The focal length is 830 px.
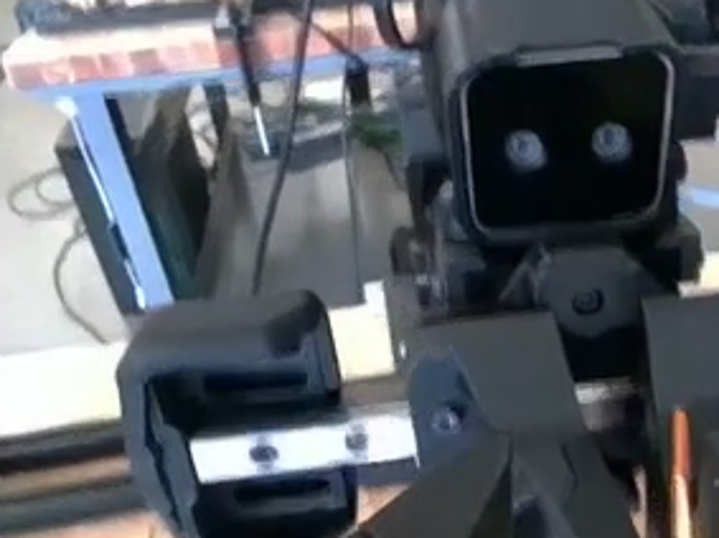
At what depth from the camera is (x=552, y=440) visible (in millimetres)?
141

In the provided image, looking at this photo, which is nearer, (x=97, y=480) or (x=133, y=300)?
(x=97, y=480)

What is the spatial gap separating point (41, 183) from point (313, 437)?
3362mm

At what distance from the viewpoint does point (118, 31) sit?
4.997 ft

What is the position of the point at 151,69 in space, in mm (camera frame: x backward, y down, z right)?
(-1446, -315, -320)

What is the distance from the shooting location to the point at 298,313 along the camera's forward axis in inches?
6.77

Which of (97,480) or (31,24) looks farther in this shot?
(31,24)

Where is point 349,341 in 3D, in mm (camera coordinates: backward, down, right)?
(-632, 55, -5)

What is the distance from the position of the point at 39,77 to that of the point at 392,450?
1411 mm

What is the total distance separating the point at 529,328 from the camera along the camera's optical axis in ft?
0.506

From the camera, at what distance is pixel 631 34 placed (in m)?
0.158

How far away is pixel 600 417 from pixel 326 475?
65mm

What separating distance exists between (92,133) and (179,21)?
0.238 m

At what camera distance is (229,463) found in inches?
7.18

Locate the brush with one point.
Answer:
(679, 508)

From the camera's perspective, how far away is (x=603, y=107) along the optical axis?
0.166 m

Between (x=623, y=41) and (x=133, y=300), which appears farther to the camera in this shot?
(x=133, y=300)

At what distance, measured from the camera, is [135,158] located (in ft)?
5.314
